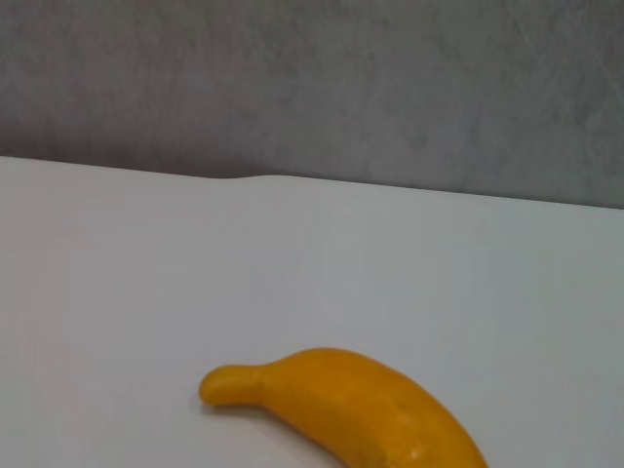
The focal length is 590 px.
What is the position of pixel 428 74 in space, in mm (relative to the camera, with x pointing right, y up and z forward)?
(84, 123, 454)

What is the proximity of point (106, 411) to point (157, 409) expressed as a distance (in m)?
0.022

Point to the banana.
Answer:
(351, 410)

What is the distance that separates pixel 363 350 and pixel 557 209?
0.262m

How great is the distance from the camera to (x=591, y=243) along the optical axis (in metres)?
0.451

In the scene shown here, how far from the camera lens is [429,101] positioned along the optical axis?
1.520 feet

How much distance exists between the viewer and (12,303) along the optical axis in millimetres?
333

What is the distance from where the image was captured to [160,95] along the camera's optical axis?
1.605 ft

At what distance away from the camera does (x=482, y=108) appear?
461mm

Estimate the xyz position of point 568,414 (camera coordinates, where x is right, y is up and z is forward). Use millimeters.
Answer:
(123, -88, 293)

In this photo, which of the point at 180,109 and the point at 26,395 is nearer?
the point at 26,395

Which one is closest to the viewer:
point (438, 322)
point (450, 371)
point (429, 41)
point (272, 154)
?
point (450, 371)

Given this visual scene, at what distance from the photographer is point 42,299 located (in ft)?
1.115

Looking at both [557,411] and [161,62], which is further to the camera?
[161,62]

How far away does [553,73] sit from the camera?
44.3 centimetres

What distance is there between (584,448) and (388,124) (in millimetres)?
284

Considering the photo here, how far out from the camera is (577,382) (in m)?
0.316

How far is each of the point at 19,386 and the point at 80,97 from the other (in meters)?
0.298
